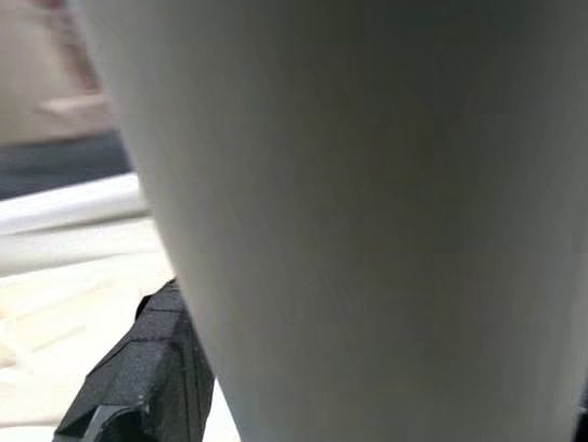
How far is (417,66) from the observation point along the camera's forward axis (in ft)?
0.128

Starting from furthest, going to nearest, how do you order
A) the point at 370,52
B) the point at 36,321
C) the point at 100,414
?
the point at 36,321
the point at 100,414
the point at 370,52

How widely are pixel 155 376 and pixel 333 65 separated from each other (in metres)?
0.049

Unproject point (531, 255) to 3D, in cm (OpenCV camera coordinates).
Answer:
(2.6, 0.4, 4.7)

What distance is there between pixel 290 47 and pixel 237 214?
1.8 cm

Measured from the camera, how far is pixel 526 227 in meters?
0.046

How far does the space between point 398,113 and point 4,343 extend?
0.309 meters

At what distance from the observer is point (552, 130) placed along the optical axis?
1.69 inches

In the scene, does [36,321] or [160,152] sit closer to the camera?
[160,152]

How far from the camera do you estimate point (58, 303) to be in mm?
284

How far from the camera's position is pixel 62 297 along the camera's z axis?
0.939ft

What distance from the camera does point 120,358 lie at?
0.221 ft

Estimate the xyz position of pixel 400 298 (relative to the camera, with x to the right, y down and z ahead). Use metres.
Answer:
(0.012, 0.008, 0.048)

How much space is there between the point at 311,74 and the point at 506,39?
17 millimetres

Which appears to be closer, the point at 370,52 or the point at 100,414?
the point at 370,52

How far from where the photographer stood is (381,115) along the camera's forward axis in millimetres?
40

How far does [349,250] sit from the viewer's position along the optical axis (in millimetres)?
46

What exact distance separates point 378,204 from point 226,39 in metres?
0.021

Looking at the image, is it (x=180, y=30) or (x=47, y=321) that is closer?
(x=180, y=30)

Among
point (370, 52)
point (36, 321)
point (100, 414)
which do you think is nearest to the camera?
point (370, 52)

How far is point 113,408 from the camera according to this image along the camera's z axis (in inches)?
2.33

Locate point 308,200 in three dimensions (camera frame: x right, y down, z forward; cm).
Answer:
(0.1, -0.2, 4.4)
